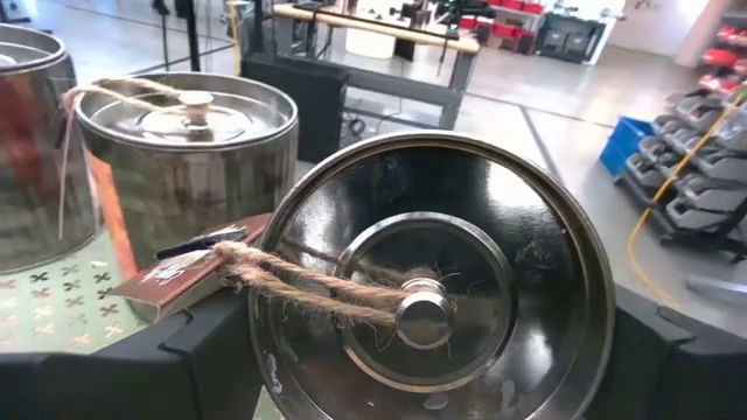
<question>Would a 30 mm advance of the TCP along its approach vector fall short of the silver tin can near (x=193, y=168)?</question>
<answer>no</answer>
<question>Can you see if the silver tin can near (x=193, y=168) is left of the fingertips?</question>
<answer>yes</answer>
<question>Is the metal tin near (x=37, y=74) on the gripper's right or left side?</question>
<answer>left</answer>
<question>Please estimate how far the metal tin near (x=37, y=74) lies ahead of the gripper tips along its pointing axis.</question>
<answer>2.6 in</answer>
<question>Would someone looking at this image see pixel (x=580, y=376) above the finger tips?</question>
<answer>no</answer>
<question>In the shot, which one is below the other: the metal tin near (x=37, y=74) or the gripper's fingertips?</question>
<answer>the gripper's fingertips</answer>
